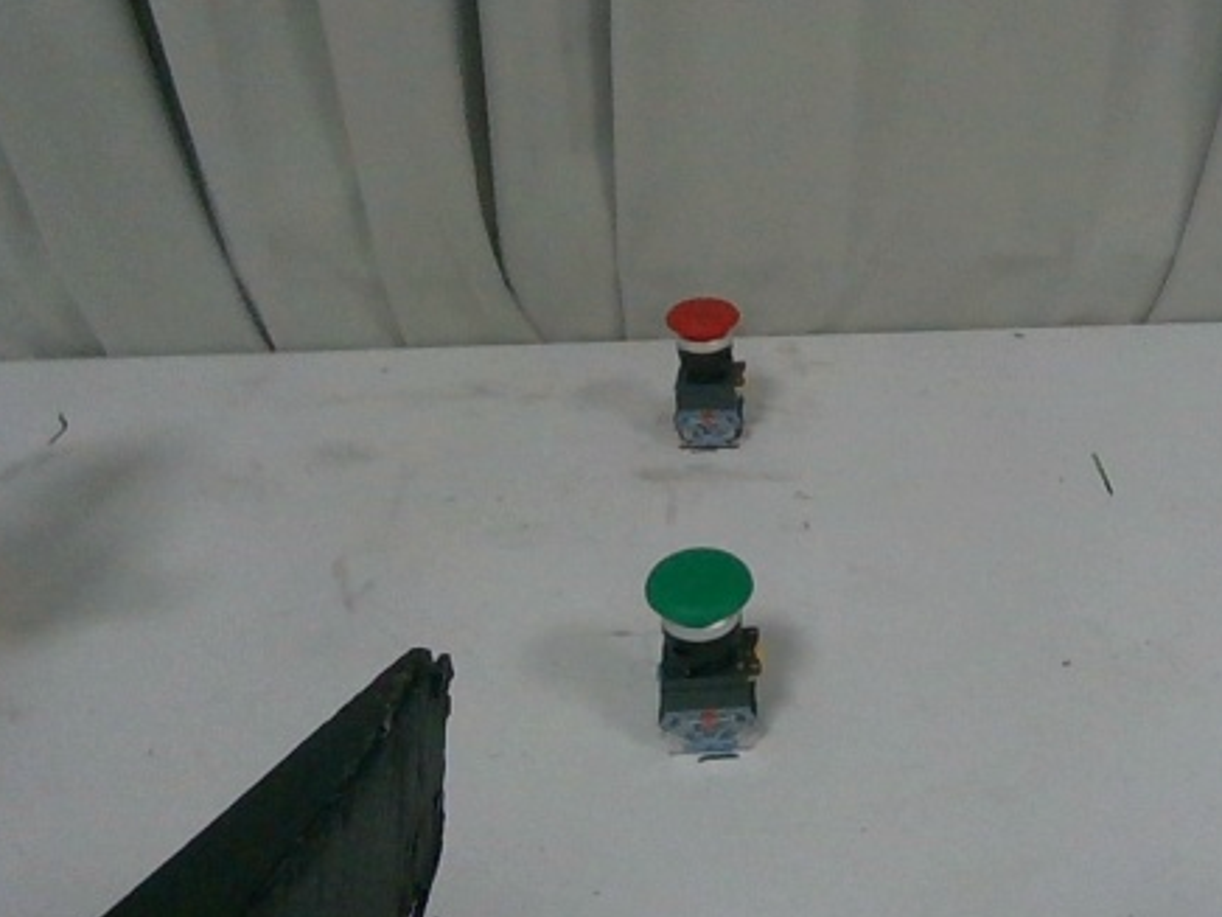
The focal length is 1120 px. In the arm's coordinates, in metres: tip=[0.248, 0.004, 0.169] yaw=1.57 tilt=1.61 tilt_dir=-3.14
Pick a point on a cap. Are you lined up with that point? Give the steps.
Cap: pixel (702, 587)
Where the gripper would land if lowered vertically: below the image
Error right in the image ≈ -0.037 m
Error up in the image ≈ 0.236 m
Image right, in the arm's axes = (cos(yaw), sin(yaw)) = (cos(1.57), sin(1.57)) = (0.001, 1.000)
Image up, in the arm's axes = (-sin(yaw), cos(yaw)) = (-1.000, 0.001)
Move = error right * image right + error up * image up = -0.037 * (0.001, 1.000) + 0.236 * (-1.000, 0.001) = (-0.236, -0.037) m
New position = tip + move = (0.248, 0.004) + (-0.236, -0.037) = (0.012, -0.033) m
Distance to move = sqrt((-0.236)^2 + (-0.037)^2) = 0.239 m
Lined up (within 0.02 m)? 0.239 >= 0.02, so no
